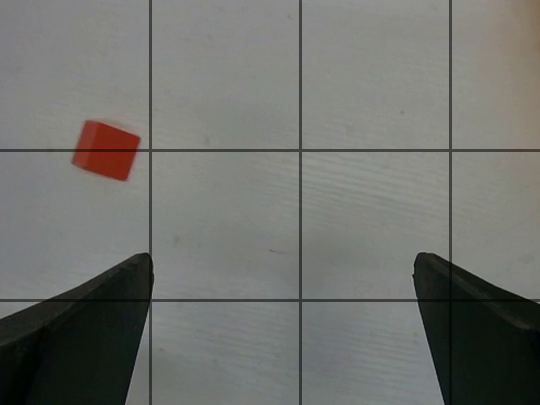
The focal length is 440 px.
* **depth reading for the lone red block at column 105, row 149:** 25.8 cm
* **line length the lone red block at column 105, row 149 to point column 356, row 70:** 15.6 cm
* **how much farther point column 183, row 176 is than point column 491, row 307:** 17.5 cm
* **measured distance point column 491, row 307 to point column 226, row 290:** 18.7 cm
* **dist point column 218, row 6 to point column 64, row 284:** 19.5 cm
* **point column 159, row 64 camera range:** 27.1 cm
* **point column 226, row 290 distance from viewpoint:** 26.2 cm
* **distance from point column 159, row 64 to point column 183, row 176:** 7.1 cm
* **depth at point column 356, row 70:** 25.8 cm
